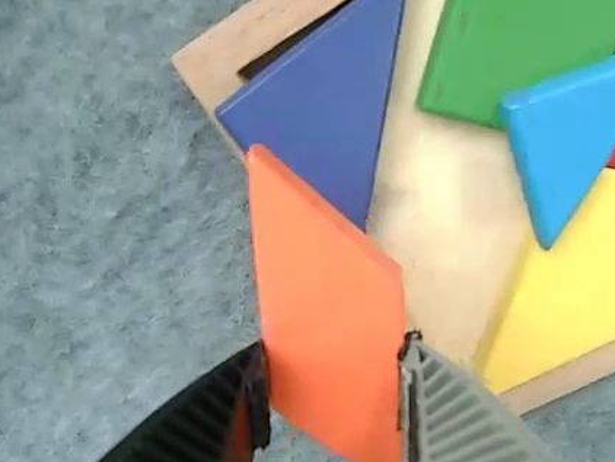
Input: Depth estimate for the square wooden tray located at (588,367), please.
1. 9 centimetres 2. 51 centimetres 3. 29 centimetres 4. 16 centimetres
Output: 4
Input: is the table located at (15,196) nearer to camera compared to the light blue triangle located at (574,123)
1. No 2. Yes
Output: 1
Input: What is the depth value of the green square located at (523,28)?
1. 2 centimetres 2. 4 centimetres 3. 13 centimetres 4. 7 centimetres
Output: 3
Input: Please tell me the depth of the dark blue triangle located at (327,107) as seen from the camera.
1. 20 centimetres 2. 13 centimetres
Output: 2
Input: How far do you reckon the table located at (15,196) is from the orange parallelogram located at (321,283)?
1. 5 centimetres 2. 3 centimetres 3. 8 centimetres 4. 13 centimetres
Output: 3
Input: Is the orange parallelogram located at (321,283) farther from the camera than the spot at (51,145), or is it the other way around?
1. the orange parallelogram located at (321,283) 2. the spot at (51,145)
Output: 2
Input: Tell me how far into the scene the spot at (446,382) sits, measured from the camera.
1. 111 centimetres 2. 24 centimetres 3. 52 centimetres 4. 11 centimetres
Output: 4
